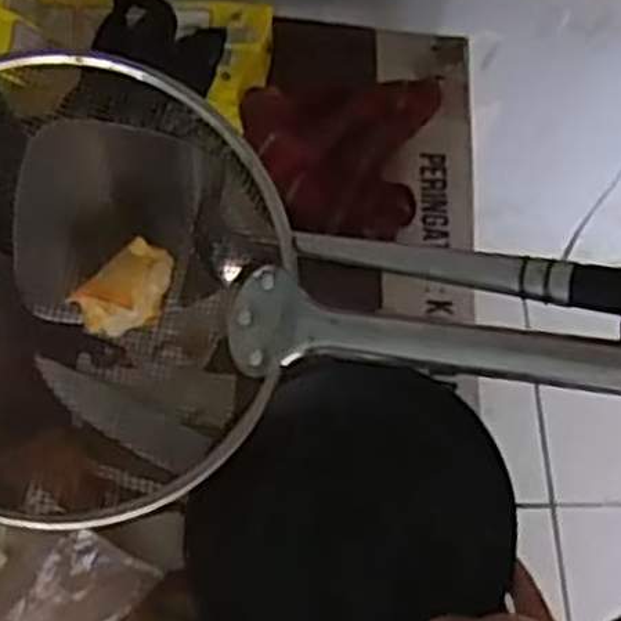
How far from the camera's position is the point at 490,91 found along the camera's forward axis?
42.70 inches

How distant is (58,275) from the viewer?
18.36 inches

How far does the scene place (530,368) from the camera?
394 millimetres

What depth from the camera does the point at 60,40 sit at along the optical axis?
2.539 ft

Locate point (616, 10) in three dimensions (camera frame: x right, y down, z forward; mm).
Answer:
(286, -282, 943)

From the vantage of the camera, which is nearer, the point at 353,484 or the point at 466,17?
the point at 353,484

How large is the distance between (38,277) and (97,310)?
1.76 inches

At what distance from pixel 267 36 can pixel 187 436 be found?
0.325m

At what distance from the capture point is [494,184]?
1.316 meters

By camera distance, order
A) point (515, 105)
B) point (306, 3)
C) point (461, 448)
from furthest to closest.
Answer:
point (515, 105) → point (306, 3) → point (461, 448)

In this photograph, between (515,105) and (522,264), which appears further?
(515,105)

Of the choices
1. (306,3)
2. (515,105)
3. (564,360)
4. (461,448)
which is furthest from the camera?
(515,105)

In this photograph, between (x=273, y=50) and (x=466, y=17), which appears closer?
(x=273, y=50)

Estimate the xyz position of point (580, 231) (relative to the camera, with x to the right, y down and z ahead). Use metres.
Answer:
(0.373, -0.111, 1.421)

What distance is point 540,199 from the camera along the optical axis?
1.358 m

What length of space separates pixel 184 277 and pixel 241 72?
343 mm

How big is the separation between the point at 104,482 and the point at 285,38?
1.290 feet

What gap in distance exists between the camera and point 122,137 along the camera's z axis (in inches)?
18.06

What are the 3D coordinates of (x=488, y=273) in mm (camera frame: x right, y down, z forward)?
(70, -15, 403)

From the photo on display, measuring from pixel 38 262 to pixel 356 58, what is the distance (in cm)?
44.2

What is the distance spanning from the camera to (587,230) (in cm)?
145.2

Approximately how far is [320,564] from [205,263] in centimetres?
23.0

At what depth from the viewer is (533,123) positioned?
1.157 metres
